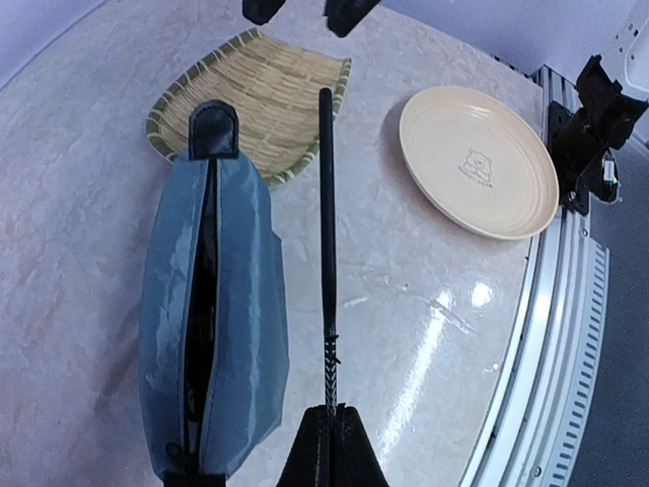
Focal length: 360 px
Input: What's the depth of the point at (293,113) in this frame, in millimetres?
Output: Roughly 345 millimetres.
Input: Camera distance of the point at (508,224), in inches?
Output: Roughly 13.3 inches.
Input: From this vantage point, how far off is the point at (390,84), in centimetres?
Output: Roughly 40.3 centimetres.
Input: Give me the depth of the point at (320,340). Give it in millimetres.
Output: Roughly 274 millimetres.
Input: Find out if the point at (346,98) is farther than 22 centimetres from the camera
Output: Yes.
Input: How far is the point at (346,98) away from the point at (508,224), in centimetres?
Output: Roughly 22.3 centimetres.
